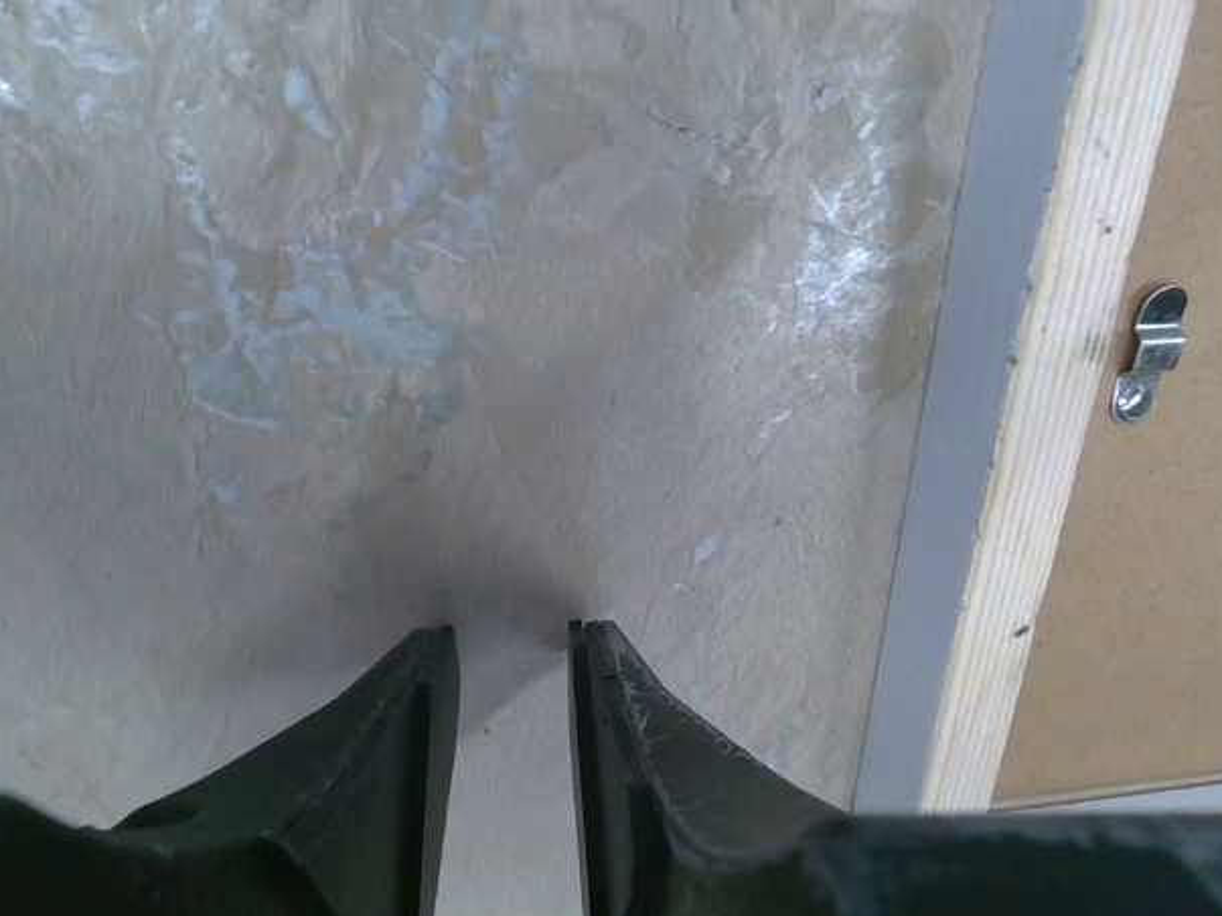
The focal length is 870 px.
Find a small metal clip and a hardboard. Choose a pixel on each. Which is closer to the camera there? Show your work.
Small metal clip: pixel (1160, 333), depth ≈ 14.8 cm
Hardboard: pixel (1220, 629), depth ≈ 17.9 cm
Depths: 14.8 < 17.9
Closer: small metal clip
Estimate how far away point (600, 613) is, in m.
0.154
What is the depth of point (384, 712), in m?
0.099
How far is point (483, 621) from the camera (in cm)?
15.1
